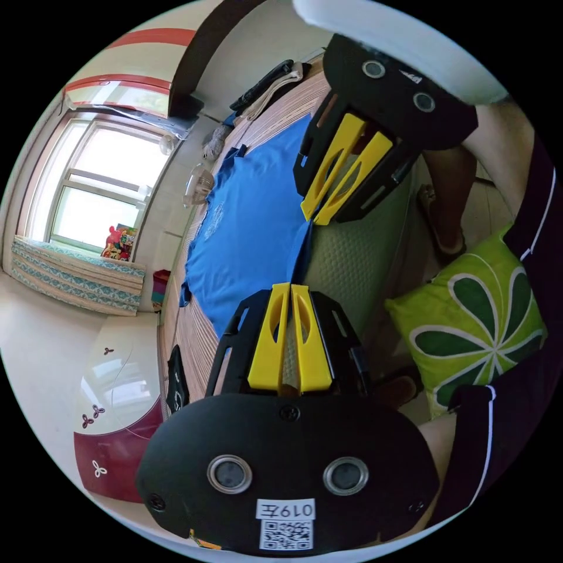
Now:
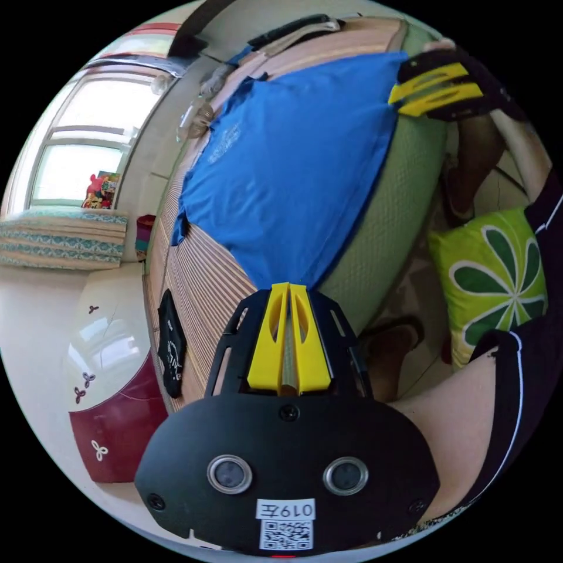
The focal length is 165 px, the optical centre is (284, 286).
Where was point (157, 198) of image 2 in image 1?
[172, 255]
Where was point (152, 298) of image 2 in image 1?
[164, 348]
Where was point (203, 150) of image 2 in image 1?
[202, 222]
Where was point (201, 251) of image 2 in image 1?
[198, 320]
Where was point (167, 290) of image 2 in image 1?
[176, 346]
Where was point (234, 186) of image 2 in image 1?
[217, 269]
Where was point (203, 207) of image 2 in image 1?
[198, 281]
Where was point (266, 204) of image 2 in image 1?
[234, 291]
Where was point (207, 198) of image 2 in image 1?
[202, 274]
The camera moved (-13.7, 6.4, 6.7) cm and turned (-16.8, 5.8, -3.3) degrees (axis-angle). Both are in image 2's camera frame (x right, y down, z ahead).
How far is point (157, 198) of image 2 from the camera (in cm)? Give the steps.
In image 1: (172, 255)
Lens distortion: too large to triangulate
Depth ≈ 195.4 cm
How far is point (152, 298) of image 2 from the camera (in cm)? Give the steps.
In image 1: (164, 348)
Lens distortion: too large to triangulate
Depth ≈ 155.6 cm
